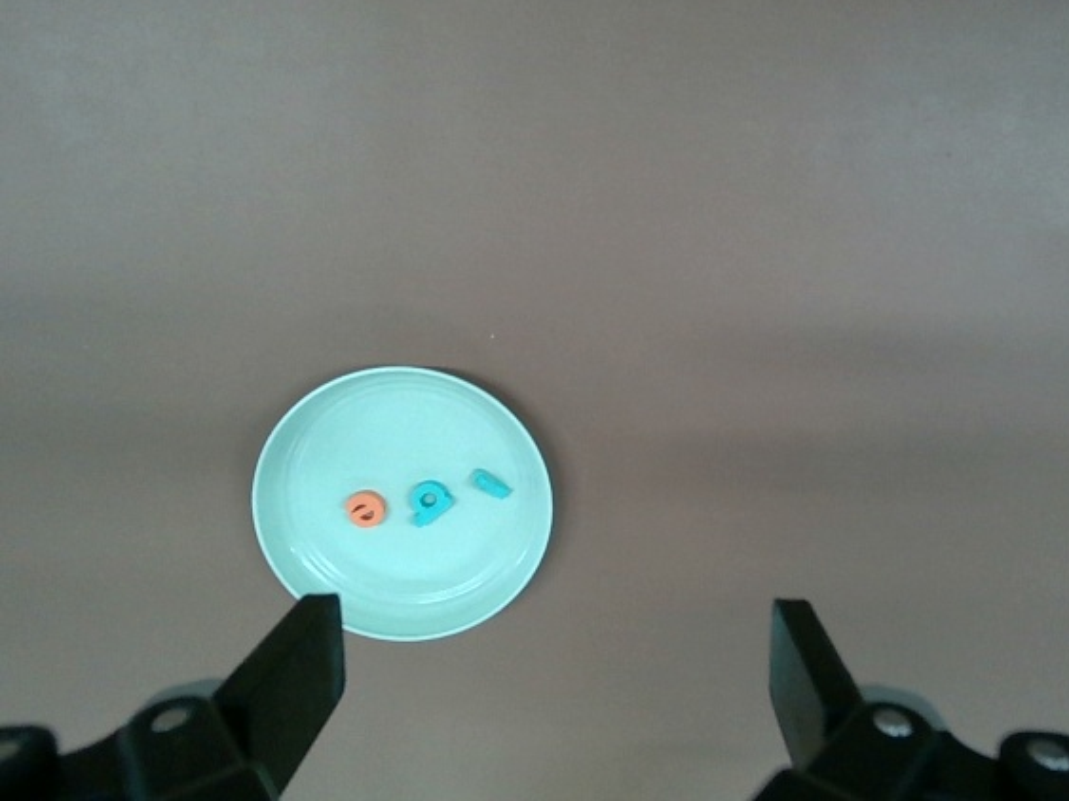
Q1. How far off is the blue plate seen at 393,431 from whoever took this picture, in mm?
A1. Its depth is about 504 millimeters.

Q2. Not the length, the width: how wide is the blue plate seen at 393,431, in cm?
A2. Approximately 19.8 centimeters.

